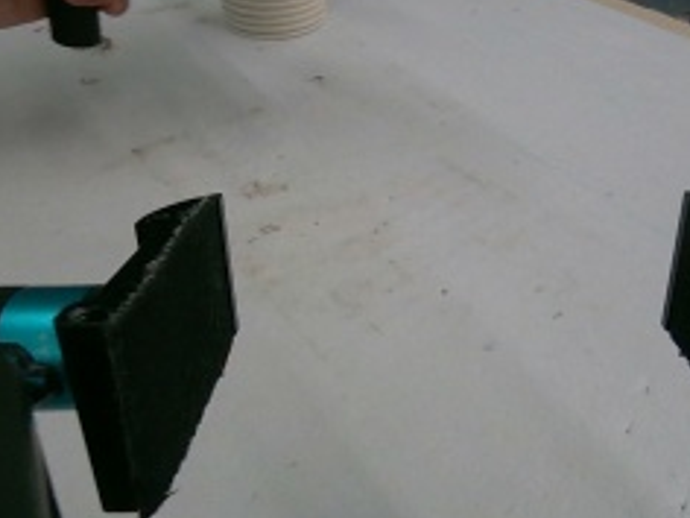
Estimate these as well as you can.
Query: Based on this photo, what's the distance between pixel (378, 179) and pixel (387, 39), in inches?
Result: About 6.5in.
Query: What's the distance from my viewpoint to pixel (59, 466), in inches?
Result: Pixel (59, 466) sits about 7.9in away.
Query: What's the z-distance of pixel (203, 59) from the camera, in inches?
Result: Estimated at 16.2in.
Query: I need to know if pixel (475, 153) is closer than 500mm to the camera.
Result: Yep.
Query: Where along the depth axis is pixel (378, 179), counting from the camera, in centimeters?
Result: Estimated at 30.8cm.
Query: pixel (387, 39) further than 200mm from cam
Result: Yep.
